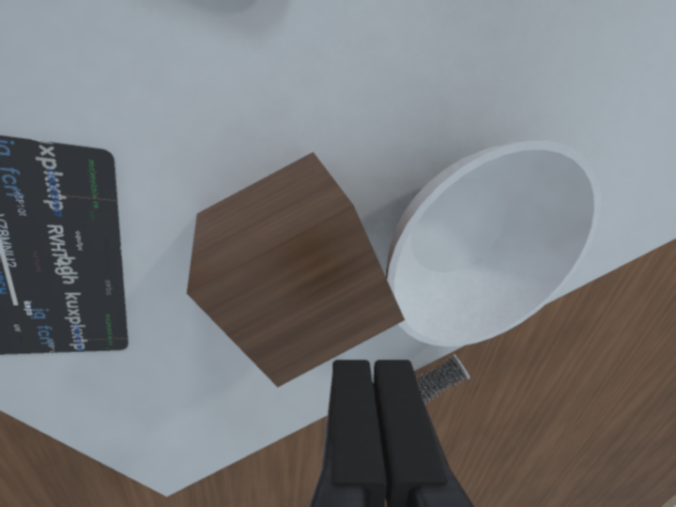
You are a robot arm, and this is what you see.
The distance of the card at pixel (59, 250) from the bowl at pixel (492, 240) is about 17.8 cm.
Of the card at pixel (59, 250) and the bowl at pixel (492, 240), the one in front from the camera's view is the card.
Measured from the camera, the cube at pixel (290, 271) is 9.5 cm away.
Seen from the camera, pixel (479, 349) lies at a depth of 22.5 cm.
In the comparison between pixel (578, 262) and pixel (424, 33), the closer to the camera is pixel (424, 33).
